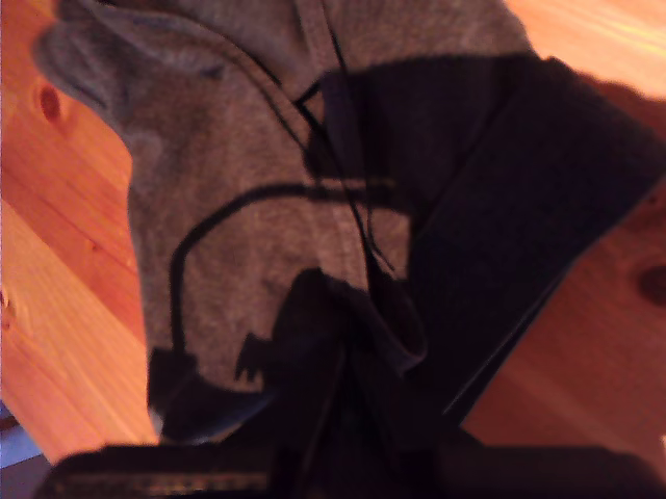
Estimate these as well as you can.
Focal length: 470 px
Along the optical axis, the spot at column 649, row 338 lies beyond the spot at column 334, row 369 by 0.02 m.
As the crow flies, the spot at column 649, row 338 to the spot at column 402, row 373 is 0.07 m.
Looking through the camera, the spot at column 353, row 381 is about 0.11 m away.
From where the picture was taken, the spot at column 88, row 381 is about 0.22 m away.
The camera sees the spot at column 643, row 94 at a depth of 0.13 m.
